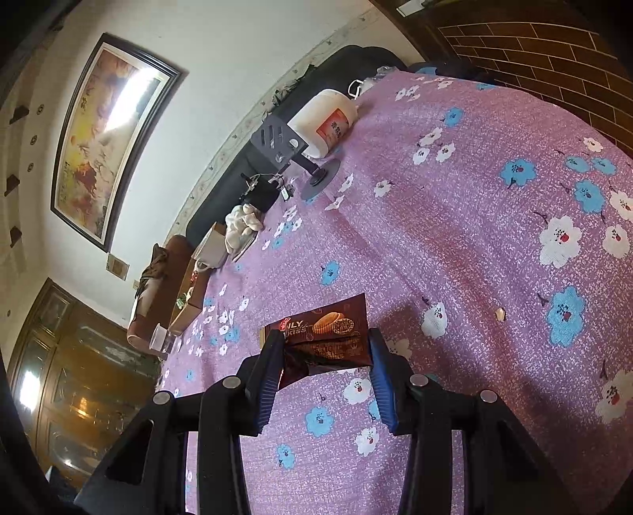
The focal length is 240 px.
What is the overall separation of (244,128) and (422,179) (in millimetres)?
1617

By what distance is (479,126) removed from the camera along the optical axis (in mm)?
137

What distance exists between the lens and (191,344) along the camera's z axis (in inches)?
17.44

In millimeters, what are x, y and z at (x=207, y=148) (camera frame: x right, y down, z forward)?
(-819, -884, 1420)

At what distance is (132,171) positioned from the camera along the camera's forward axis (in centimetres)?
137.8

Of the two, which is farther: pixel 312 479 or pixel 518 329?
pixel 312 479

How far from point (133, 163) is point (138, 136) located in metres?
0.23

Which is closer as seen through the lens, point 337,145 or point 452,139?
point 452,139

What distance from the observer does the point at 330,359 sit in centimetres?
11.5

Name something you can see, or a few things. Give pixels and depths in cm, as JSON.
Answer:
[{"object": "cloth", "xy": [454, 257], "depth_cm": 12.6}, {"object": "dark stand", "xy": [281, 138], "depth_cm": 31.2}, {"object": "white jar", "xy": [324, 119], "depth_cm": 32.3}, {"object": "brown biscuit packet", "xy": [328, 329], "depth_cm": 12.6}]

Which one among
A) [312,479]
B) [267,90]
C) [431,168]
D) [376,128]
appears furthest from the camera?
[267,90]

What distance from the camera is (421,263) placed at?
5.70 inches

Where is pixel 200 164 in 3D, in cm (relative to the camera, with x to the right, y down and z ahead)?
(-89.5, -79.5, 149.3)

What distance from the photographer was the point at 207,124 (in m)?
1.30

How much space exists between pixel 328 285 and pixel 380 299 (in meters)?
0.06

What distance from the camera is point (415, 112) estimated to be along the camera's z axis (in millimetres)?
226

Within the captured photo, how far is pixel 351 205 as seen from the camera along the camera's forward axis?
0.805ft
